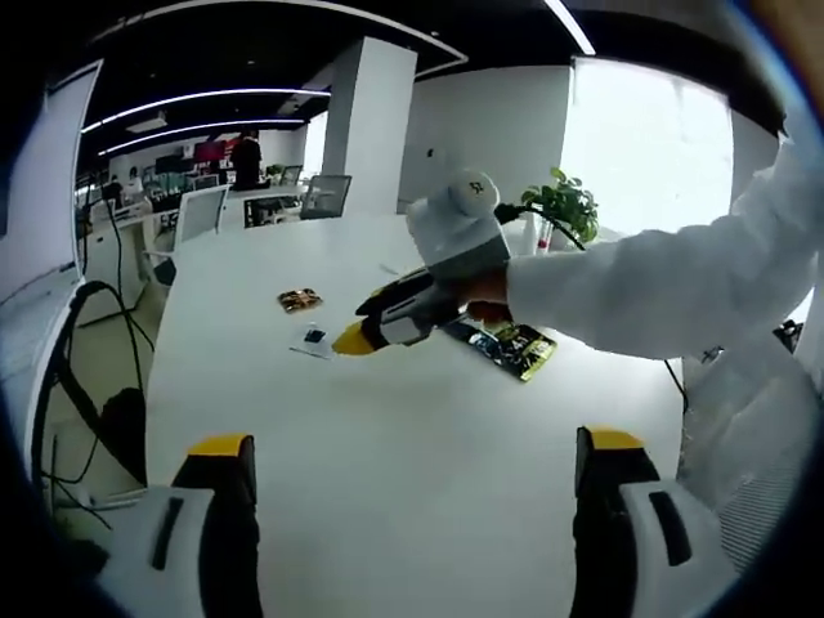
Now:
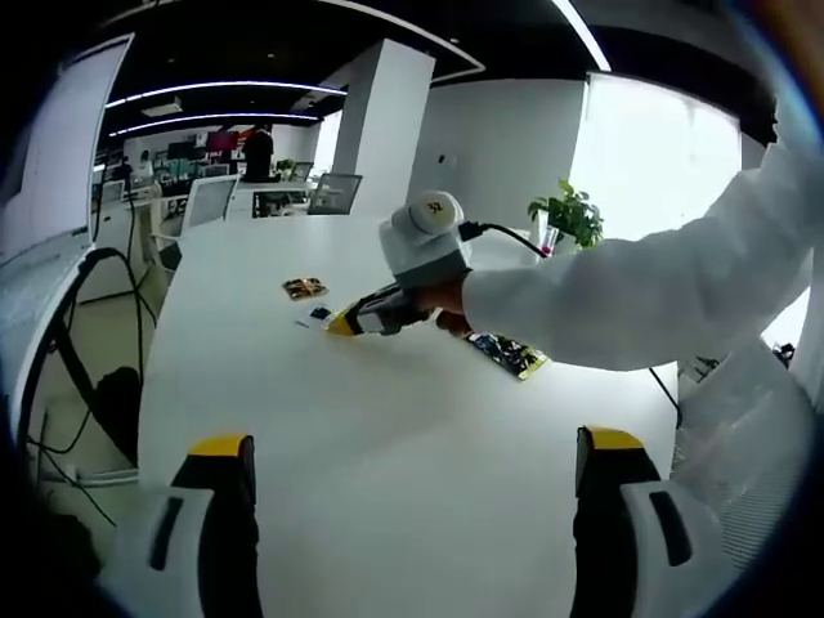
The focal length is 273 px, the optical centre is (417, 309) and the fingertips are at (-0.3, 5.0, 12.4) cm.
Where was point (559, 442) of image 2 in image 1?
[560, 442]
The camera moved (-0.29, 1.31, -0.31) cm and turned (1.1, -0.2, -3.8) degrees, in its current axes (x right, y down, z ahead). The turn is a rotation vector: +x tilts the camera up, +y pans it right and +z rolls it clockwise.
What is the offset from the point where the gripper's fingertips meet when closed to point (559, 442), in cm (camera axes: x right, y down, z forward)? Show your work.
Same point in image 1: (560, 442)
Lens distortion: too large to triangulate
Depth by eye ≈ 22.2 cm
Right of the camera ≈ 14.2 cm
Down from the camera ≈ 13.2 cm
Offset = (right, down, depth) − fingertips = (14.2, 13.2, 22.2) − (-0.3, 5.0, 12.4) = (14.5, 8.2, 9.8) cm
Between the fingers? no
